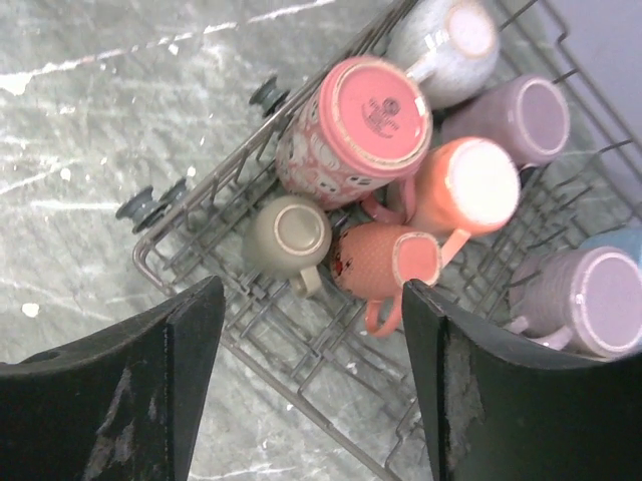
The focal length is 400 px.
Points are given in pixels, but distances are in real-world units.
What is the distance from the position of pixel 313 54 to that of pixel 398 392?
0.342m

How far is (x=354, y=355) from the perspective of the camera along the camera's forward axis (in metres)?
0.369

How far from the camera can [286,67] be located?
0.381 metres

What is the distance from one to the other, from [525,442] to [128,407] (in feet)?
0.254

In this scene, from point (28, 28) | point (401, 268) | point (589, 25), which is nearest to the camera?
point (401, 268)

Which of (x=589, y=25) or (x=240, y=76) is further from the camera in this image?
(x=589, y=25)

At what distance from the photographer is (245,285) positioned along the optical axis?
33.4 centimetres

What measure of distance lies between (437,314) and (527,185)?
0.417 metres

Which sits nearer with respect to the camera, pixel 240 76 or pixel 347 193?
pixel 347 193

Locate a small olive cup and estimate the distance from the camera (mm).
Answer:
(288, 232), 296 mm

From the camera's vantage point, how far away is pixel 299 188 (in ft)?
1.079

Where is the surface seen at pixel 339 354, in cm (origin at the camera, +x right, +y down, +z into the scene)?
(1.0, 10.8, 36.4)

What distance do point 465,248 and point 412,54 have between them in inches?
8.04

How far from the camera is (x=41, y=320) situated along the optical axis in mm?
293

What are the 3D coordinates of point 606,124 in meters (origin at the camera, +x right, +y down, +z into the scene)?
(0.348, -0.142, 0.488)

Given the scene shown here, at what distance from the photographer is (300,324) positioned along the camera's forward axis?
35.7cm

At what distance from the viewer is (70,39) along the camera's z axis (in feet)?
1.056

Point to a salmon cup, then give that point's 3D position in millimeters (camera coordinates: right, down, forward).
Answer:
(386, 263), at (42, 18, 288)

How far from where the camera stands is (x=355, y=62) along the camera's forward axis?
0.854ft
